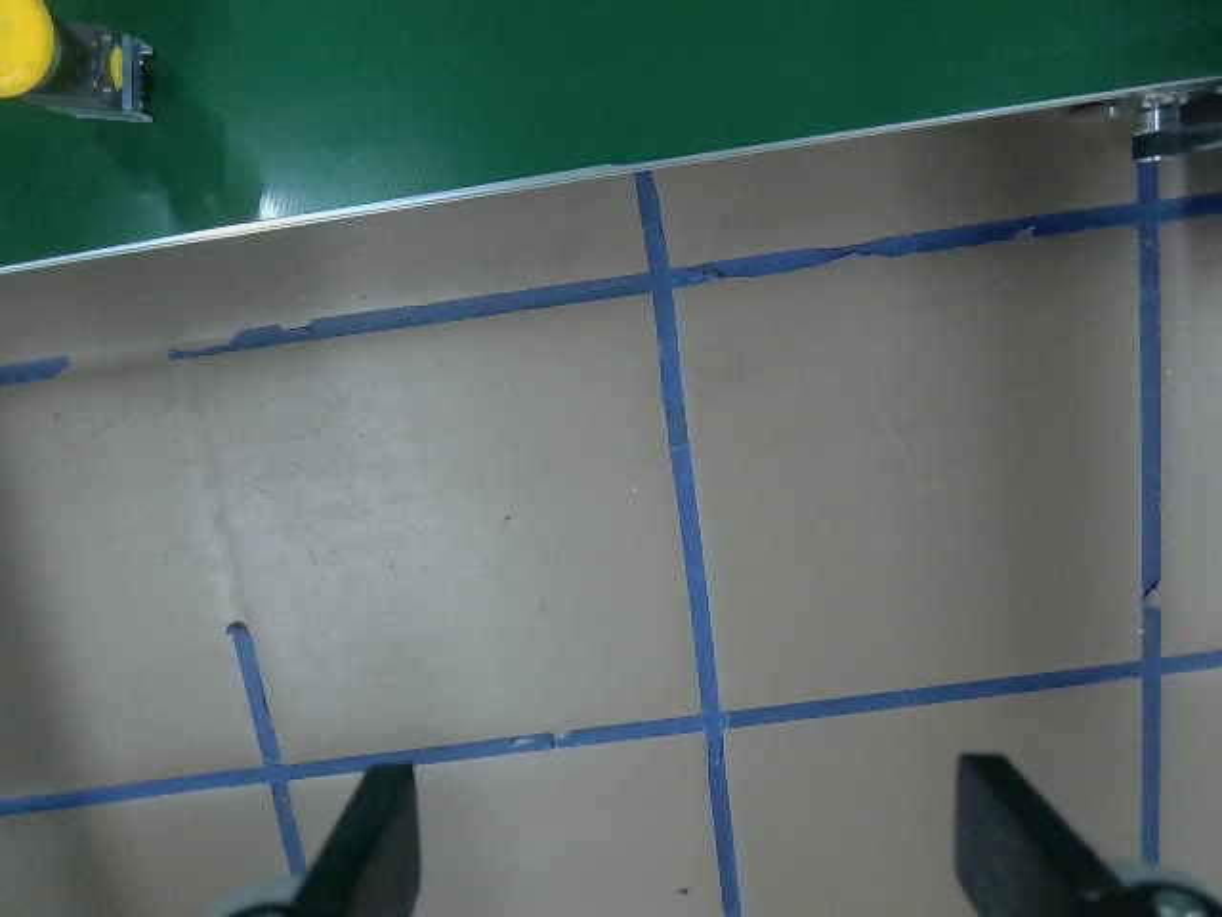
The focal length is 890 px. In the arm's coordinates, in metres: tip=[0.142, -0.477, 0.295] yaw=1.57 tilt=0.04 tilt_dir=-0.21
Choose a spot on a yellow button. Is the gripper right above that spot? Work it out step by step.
Yellow button: at (27, 29)
Going straight down, the gripper lands at: (648, 489)
Offset right in the image: about -0.203 m
Offset up in the image: about 0.183 m
Image right, in the arm's axes = (cos(yaw), sin(yaw)) = (cos(1.57), sin(1.57)) = (0.001, 1.000)
Image up, in the arm's axes = (-sin(yaw), cos(yaw)) = (-1.000, 0.001)
Move = offset right * image right + offset up * image up = -0.203 * (0.001, 1.000) + 0.183 * (-1.000, 0.001) = (-0.183, -0.203) m
Target = tip + move = (0.142, -0.477) + (-0.183, -0.203) = (-0.041, -0.680) m
Distance to move = sqrt((-0.183)^2 + (-0.203)^2) = 0.273 m
Lined up (within 0.02 m)? 0.273 >= 0.02, so no
